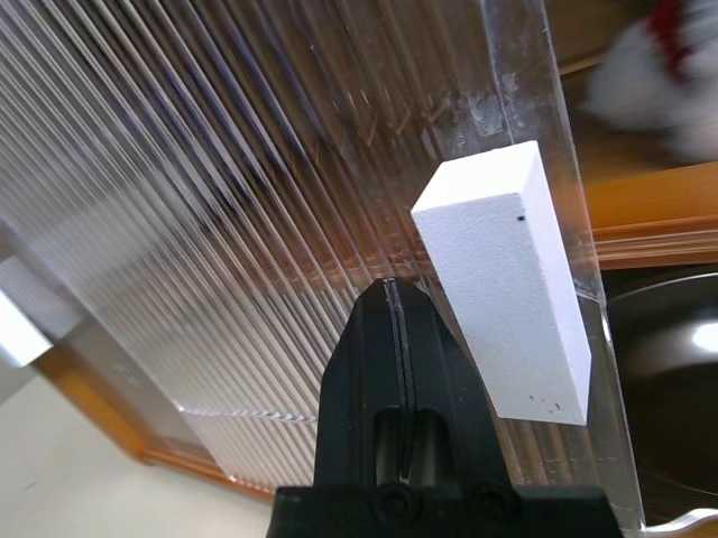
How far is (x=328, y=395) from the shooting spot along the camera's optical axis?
0.08 metres

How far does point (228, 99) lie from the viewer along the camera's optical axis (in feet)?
0.43

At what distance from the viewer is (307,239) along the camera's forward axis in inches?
5.99

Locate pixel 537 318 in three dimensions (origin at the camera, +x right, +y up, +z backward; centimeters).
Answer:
(3.6, -1.0, -8.6)

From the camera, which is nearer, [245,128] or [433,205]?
[433,205]

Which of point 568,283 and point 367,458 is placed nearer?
point 367,458

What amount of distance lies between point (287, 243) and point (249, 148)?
0.128ft

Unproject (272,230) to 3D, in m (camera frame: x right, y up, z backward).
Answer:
(-0.029, 0.014, -0.163)

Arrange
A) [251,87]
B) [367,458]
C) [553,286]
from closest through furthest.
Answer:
[367,458] → [553,286] → [251,87]

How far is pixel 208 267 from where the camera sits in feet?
0.69

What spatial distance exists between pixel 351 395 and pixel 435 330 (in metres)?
0.02

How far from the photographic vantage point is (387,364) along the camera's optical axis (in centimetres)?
7.6

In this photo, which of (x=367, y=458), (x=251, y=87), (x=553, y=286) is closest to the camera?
(x=367, y=458)

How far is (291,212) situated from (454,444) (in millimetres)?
101

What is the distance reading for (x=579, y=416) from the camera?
0.328 feet

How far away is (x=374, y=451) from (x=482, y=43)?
8.2cm

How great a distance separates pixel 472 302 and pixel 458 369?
18 millimetres

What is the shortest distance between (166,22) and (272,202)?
0.06m

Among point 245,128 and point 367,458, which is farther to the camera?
point 245,128

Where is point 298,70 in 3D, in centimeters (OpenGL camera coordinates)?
(-1.6, 5.9, -13.2)

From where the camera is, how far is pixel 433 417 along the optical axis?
6.8 cm

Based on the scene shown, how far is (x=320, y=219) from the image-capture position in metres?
0.14

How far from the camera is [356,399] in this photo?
0.232 ft
